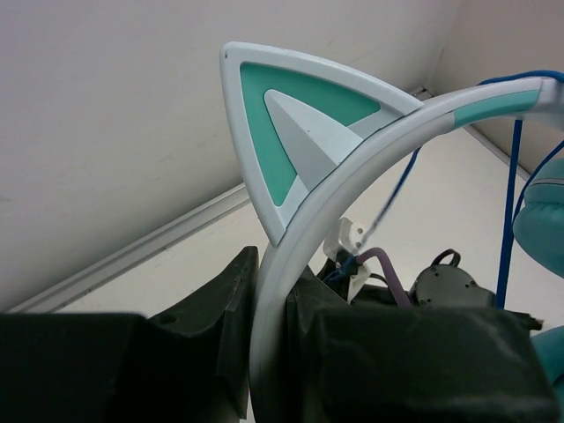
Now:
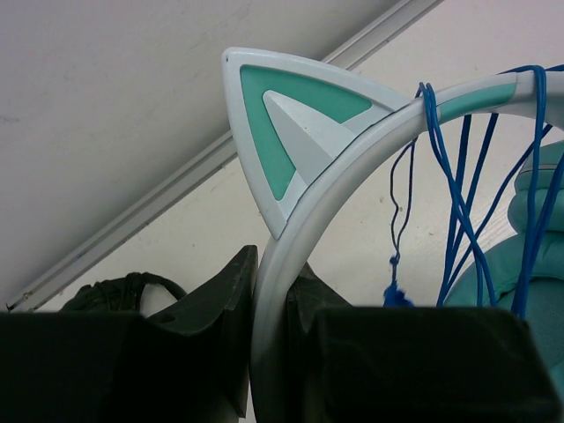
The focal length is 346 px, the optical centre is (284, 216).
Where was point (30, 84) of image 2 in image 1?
[33, 177]
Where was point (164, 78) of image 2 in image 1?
[133, 180]
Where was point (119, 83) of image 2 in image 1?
[99, 181]
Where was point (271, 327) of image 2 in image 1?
moved
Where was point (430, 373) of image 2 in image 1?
on the gripper
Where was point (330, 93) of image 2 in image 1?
moved
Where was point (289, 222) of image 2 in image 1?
moved
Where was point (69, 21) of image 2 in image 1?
[78, 142]
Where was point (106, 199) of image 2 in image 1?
[56, 265]
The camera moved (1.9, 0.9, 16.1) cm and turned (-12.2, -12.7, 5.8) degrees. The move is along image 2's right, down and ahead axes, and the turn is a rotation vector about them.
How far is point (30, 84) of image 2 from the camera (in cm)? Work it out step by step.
Match in image 1: (33, 177)
Lens distortion: small
Corrected for the turn = (33, 177) rotated by (12.2, 12.7, -5.8) degrees = (123, 129)
Disparity in x = 123 - 30 = 93 px
Pixels from centre = 123 - 284 = -161 px
Depth = (focal length * move right - pixels from centre * move ahead) / disparity = (346 * 1.9 - (-161) * 16.1) / 93 = (657.4 - (-2592.1)) / 93 = 3249.5 / 93 = 34.9 cm
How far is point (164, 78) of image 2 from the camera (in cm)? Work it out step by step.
Match in image 1: (133, 180)
Lens distortion: small
Corrected for the turn = (133, 180) rotated by (12.2, 12.7, -5.8) degrees = (207, 119)
Disparity in x = 207 - 164 = 43 px
Pixels from centre = 207 - 284 = -77 px
Depth = (focal length * move right - pixels from centre * move ahead) / disparity = (346 * 1.9 - (-77) * 16.1) / 43 = (657.4 - (-1239.7)) / 43 = 1897.1 / 43 = 44.1 cm
